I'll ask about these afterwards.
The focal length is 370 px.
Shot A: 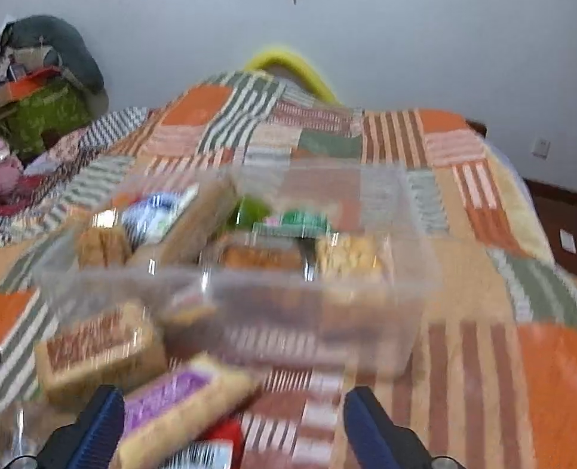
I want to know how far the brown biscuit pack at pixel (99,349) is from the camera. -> 17.2 cm
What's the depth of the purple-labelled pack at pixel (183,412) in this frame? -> 15.5 cm
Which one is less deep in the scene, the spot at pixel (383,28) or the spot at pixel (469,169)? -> the spot at pixel (469,169)
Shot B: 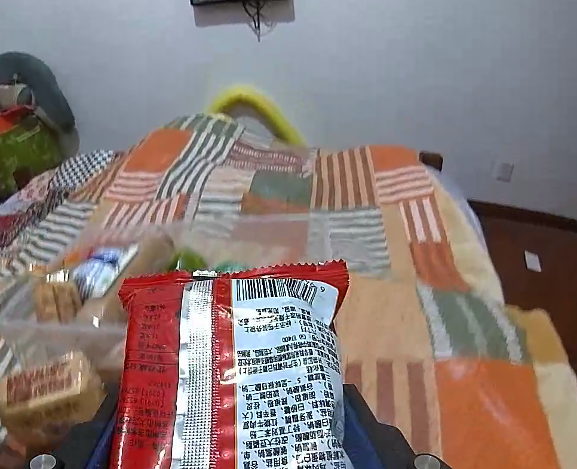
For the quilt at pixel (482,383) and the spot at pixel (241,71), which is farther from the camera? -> the spot at pixel (241,71)
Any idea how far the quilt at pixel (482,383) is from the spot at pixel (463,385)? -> 1.6 cm
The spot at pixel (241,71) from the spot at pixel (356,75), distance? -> 48.8 cm
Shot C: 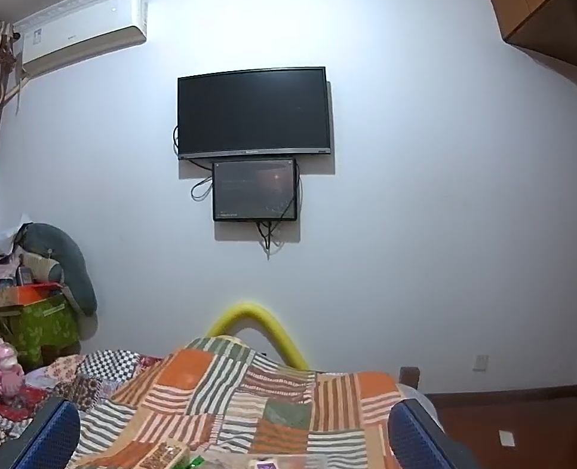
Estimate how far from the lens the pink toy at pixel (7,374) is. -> 91.7 cm
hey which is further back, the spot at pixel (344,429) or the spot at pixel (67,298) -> the spot at pixel (67,298)
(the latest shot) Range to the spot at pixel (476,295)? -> 172.1 cm
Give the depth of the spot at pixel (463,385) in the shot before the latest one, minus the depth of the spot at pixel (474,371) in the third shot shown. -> -150.8 cm
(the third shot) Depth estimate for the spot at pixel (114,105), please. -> 179.4 cm
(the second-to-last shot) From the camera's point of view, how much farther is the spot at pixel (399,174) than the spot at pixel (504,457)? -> 49.8 cm
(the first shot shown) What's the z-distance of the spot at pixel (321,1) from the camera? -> 129.6 cm
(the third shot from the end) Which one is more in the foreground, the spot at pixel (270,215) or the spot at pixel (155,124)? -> the spot at pixel (270,215)
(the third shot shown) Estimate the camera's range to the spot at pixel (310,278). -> 176.7 cm
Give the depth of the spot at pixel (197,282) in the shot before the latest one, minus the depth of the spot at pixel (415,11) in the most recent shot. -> -155.7 cm
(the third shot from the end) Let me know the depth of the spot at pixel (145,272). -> 19.5 cm
